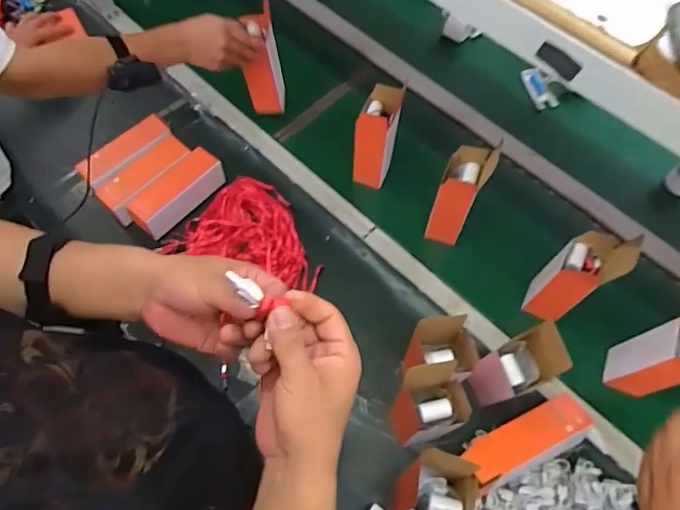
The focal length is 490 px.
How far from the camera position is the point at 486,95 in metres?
1.167

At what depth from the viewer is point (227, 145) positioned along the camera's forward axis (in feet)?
3.257

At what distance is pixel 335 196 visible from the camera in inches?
37.59

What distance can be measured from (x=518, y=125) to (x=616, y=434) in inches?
26.96

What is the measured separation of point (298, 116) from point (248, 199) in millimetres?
286

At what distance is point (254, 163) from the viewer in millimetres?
983

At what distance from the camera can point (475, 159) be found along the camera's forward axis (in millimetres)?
793

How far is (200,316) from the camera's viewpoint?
1.406ft

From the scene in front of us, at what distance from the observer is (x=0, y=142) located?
38.47 inches

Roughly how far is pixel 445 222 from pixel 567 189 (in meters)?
0.333

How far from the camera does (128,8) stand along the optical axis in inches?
46.83

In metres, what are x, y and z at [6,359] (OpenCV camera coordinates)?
(-0.217, 0.068, 0.320)

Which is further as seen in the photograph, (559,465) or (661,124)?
(559,465)

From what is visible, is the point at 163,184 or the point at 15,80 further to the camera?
the point at 163,184

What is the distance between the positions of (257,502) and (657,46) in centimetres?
45.5

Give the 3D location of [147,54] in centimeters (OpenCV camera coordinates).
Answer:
(-30.2, -31.3, 77.0)

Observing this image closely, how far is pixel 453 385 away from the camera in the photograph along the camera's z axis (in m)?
0.636

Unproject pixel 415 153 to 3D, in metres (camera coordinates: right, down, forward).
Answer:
(0.158, -0.214, 1.034)

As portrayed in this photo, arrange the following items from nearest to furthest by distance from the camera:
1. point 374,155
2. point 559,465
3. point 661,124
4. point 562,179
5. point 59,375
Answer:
point 59,375, point 661,124, point 559,465, point 374,155, point 562,179

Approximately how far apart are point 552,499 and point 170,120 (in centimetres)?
96.8

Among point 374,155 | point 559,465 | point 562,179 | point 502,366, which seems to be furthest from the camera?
point 562,179

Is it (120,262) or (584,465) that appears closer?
(120,262)

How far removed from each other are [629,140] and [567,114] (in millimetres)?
134
